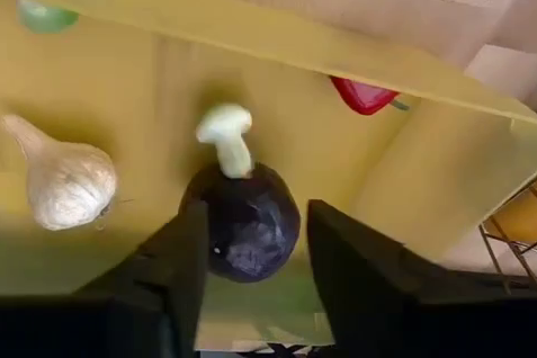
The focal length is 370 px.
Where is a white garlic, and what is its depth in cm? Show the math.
Position in the image: (64, 181)
Opposite edges: (26, 176), (98, 147)
Size in pixels = sqrt((98 - 26)^2 + (176 - 147)^2) = 78 px
Physical size: about 4.1 cm
Depth = focal length * physical size / size in pixels = 370 * 4.1 / 78 = 19.4 cm
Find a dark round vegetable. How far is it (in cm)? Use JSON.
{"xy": [240, 221], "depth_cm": 20.0}
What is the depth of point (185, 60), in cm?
18.2
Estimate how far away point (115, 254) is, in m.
0.274
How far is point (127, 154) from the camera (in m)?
0.217
